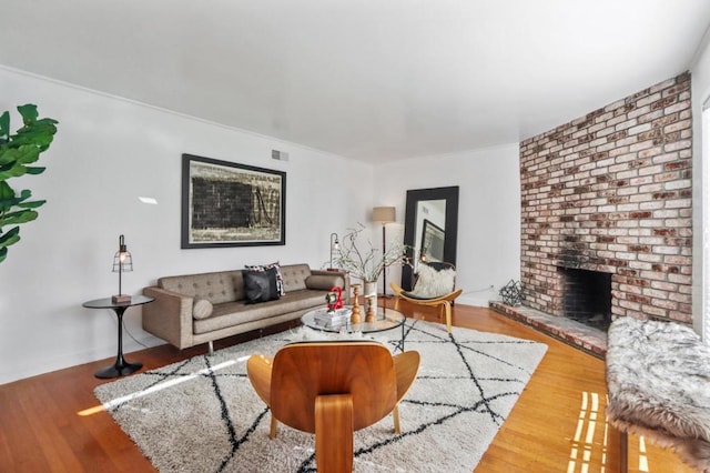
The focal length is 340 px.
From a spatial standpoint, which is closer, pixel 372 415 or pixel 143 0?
pixel 372 415

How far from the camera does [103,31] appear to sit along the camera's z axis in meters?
2.23

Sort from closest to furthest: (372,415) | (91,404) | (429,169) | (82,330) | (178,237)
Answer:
1. (372,415)
2. (91,404)
3. (82,330)
4. (178,237)
5. (429,169)

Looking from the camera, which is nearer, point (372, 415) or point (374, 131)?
point (372, 415)

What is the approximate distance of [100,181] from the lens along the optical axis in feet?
10.6

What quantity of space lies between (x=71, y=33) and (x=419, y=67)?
242 cm

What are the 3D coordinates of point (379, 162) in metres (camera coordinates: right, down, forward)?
(0.47, -1.38, 6.44)

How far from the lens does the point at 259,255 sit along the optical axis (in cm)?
462

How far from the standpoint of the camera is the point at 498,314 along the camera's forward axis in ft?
15.9

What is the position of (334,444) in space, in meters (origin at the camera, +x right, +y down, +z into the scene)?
(-0.08, 0.83, 1.38)

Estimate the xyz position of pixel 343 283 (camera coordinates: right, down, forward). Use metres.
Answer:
(-0.16, 0.63, 4.61)

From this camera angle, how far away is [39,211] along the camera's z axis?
9.51ft

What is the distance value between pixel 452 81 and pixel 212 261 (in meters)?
3.24

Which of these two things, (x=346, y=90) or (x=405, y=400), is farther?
(x=346, y=90)

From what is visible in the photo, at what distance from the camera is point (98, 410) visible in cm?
230

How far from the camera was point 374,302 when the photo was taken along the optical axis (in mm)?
3004

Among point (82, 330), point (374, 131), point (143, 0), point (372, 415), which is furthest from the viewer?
point (374, 131)

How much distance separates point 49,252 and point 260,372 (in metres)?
2.45

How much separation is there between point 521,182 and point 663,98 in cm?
203

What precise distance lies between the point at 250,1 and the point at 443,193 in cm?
435

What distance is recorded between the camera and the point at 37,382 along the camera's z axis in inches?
107

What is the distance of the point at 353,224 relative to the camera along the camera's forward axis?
6.22 m

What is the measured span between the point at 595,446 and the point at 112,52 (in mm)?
4043
